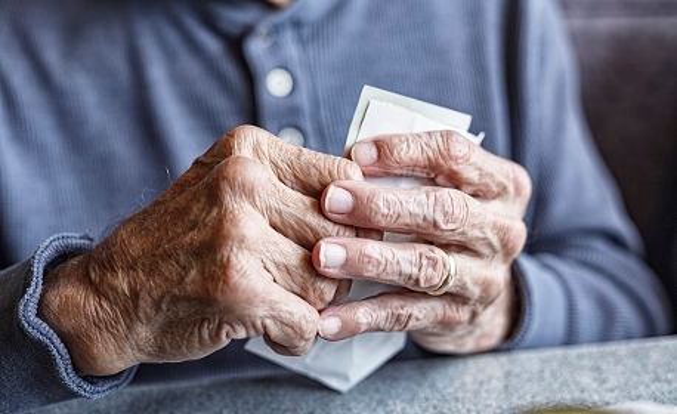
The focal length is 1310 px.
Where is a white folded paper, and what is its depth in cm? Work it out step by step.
Location: (370, 346)
Edges: (328, 385), (408, 98)
Apparent span = √((408 - 328)² + (385 - 98)²) = 298 px
True span ≈ 14.5 cm
Depth = focal length · true span / apparent span = 1310 · 14.5 / 298 = 63.7 cm
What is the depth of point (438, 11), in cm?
80.5
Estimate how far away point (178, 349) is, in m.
0.58
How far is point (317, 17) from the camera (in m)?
0.78
